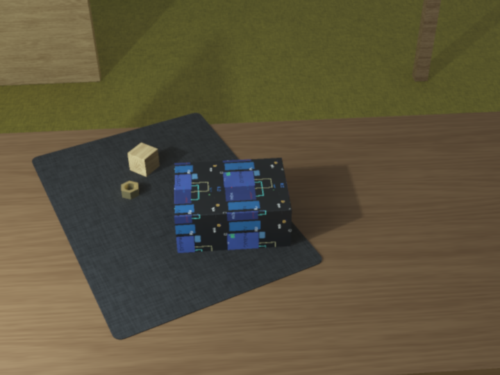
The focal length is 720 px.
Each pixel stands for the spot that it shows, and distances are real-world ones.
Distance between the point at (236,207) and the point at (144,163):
21.9 cm
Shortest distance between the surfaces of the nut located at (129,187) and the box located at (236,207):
6.0 cm
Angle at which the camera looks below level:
39 deg
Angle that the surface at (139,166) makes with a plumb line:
0 deg
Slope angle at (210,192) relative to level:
0 deg
